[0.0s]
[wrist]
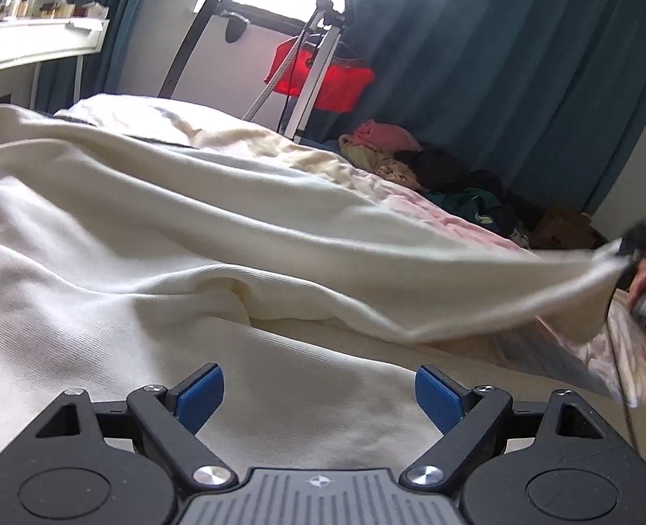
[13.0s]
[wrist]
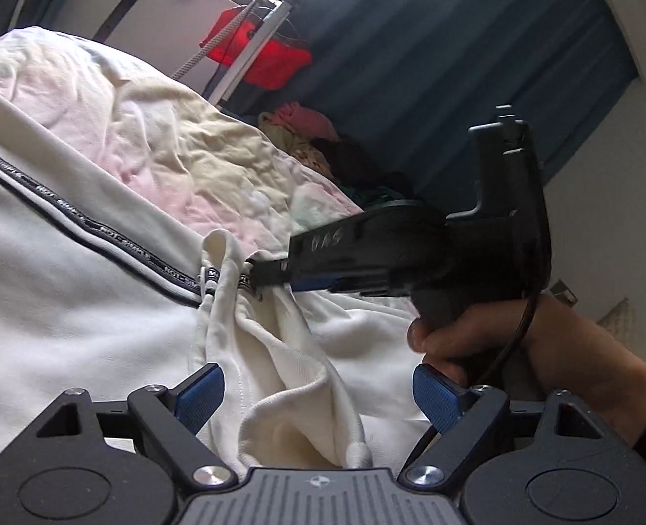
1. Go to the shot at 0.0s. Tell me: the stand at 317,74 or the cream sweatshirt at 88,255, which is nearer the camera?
The cream sweatshirt.
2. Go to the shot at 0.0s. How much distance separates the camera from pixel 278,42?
146.3 centimetres.
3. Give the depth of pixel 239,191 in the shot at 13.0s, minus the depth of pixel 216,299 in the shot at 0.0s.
23.4 centimetres.
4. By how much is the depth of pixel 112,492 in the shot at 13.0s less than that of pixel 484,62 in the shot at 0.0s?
126.0 centimetres.
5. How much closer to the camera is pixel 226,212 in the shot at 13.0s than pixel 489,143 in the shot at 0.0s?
107.5 centimetres.
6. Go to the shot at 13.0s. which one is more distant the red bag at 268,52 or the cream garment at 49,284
The red bag.
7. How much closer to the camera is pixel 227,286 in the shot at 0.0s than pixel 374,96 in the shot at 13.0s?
126.4 centimetres.
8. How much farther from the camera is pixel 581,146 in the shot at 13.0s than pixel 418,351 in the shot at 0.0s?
135.4 centimetres.
